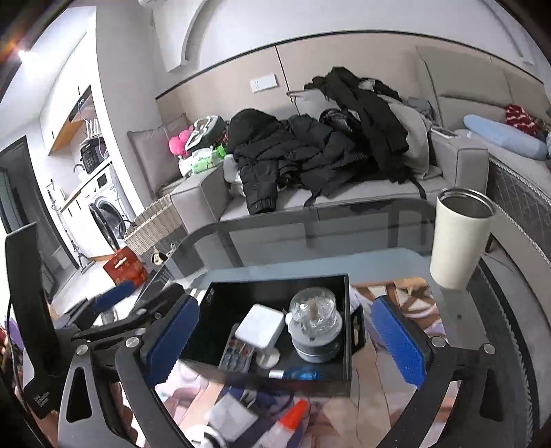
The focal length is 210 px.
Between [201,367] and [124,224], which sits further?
[124,224]

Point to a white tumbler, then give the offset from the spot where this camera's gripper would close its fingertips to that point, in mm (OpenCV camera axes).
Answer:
(460,237), offset (195, -38, 48)

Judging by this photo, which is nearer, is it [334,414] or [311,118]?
[334,414]

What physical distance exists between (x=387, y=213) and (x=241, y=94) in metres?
1.276

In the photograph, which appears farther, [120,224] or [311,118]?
[120,224]

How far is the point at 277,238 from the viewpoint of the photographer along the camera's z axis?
0.482 m

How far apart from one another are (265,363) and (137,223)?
1.312 meters

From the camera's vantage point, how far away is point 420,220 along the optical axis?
38.8cm

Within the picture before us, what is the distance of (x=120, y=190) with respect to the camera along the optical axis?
110.3 cm

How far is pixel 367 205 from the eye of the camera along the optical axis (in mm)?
490

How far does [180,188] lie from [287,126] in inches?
24.23

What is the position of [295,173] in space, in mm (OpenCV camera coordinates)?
(45, -273, 859)

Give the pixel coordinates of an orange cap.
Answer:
[287,424]

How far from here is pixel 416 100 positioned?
0.880m

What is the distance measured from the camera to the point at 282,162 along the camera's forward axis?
867 millimetres

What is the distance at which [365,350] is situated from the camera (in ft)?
0.684

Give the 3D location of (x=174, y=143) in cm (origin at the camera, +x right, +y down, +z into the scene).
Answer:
(-71.4, -61.5, 113.0)

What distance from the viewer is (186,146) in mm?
1113

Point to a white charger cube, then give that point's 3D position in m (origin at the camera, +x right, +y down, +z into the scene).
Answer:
(260, 326), at (-0.031, 0.106, 0.241)

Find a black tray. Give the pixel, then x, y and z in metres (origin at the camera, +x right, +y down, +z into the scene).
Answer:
[278, 284], at (-0.008, 0.053, 0.245)

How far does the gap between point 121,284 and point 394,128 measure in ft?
2.802
